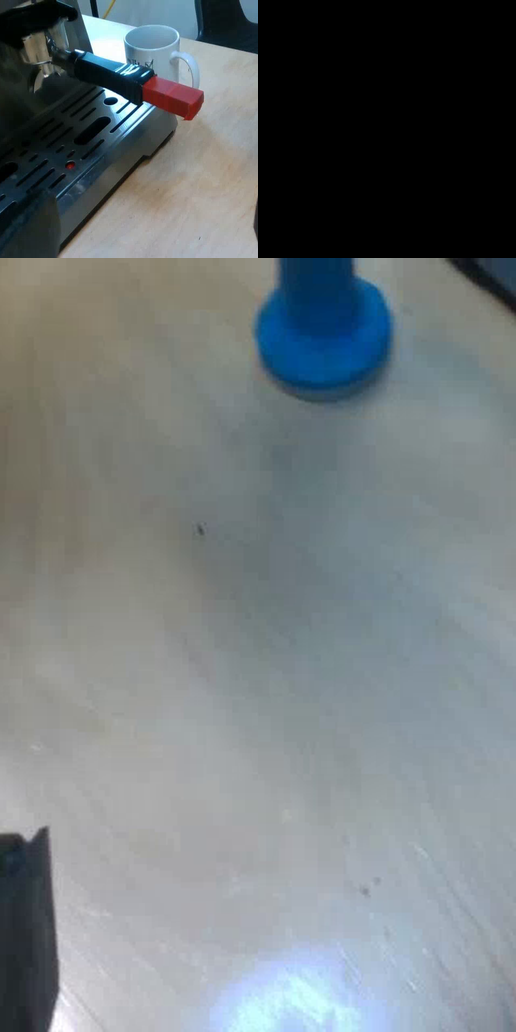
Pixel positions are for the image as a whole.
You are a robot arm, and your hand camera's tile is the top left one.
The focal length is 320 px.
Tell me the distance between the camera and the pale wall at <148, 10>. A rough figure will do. 138 centimeters
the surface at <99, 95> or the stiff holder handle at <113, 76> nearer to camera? the stiff holder handle at <113, 76>
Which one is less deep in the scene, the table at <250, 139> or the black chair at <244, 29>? the table
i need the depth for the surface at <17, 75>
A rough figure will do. 37 centimeters
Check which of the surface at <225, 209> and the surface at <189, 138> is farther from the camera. the surface at <189, 138>
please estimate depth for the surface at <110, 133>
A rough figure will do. 38 centimeters
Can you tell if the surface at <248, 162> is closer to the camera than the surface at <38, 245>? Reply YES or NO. NO
